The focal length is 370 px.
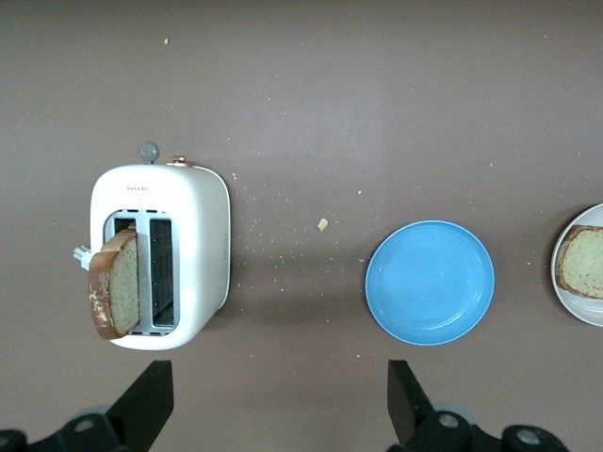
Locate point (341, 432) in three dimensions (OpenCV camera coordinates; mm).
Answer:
(63, 345, 618)

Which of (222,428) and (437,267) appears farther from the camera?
(222,428)

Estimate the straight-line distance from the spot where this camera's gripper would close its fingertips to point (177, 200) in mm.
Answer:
295

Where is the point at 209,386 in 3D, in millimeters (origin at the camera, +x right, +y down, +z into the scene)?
(-160, 263, 611)

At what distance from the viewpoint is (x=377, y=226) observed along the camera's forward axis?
0.570 metres

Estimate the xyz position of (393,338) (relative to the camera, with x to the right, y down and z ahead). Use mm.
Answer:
(145, 177, 594)

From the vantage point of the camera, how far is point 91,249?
42.1 cm

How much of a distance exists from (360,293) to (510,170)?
29.8 centimetres

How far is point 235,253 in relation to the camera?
1.903 ft

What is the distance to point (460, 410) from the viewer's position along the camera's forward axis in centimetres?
60.7

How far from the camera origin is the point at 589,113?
1.778 feet

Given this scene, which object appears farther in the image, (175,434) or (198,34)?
(175,434)

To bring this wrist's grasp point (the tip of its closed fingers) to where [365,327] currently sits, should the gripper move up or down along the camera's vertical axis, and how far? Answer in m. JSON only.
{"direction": "down", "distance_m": 0.095}

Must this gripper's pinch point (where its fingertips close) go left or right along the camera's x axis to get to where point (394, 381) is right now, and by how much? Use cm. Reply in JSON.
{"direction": "right", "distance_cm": 4.5}

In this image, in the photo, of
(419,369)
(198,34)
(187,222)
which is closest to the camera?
(187,222)

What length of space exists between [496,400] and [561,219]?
314 mm

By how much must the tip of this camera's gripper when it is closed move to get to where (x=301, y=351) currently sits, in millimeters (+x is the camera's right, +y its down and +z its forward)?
(6, 138, 436)

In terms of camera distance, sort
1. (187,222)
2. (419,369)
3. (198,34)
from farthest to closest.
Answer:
(419,369), (198,34), (187,222)

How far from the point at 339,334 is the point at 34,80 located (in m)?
0.616

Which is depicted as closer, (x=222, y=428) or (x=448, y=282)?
(x=448, y=282)

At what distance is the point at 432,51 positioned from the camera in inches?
21.05

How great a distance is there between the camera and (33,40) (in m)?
0.543

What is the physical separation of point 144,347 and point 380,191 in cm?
38.9

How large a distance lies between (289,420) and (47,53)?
69.6 centimetres

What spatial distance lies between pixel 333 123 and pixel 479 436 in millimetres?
500

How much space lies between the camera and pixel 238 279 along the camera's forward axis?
0.586 metres

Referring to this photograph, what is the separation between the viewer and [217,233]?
492 mm
